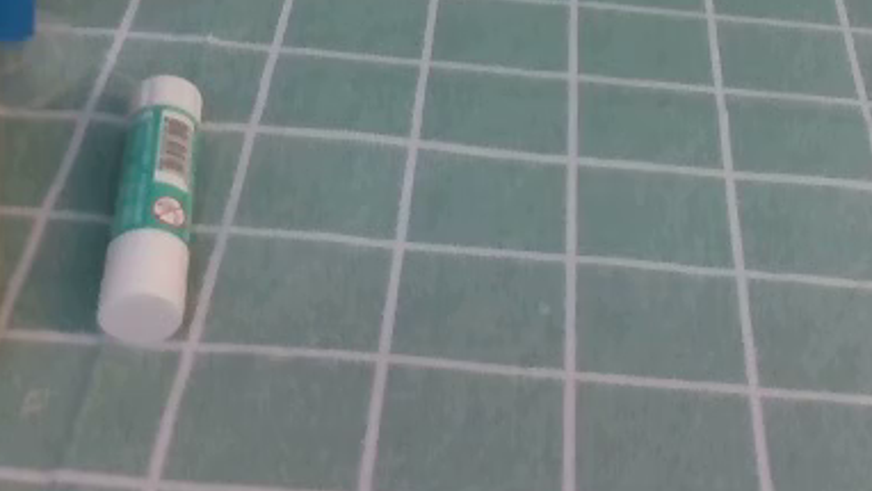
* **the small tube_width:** 18mm
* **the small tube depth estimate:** 337mm
